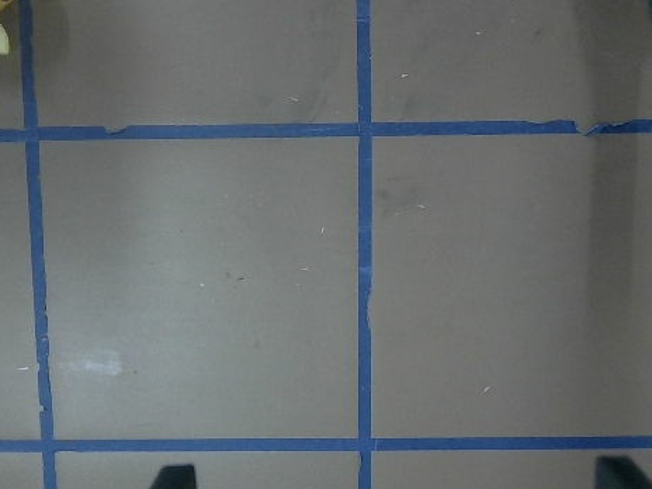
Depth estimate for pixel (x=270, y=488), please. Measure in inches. 20 in
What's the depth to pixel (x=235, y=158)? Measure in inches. 19 in
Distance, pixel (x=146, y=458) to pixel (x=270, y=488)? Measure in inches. 4 in
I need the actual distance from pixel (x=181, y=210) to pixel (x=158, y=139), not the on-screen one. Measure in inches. 2 in
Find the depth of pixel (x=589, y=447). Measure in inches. 19 in
